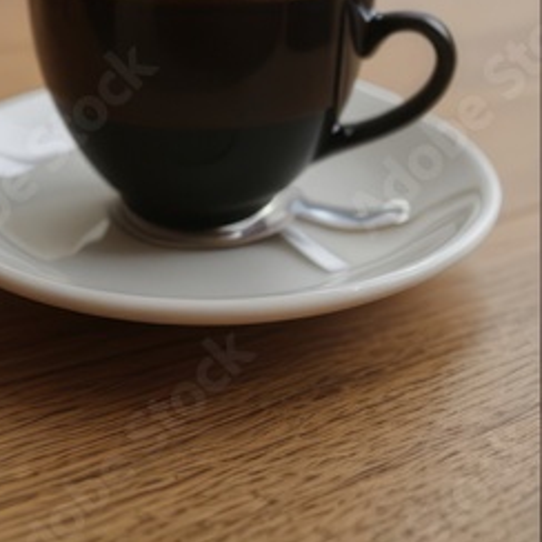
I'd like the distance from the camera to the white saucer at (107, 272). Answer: About 44.0 cm.
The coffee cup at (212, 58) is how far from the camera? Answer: About 43.7 cm.
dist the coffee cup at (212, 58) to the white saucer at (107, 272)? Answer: About 5.9 cm.
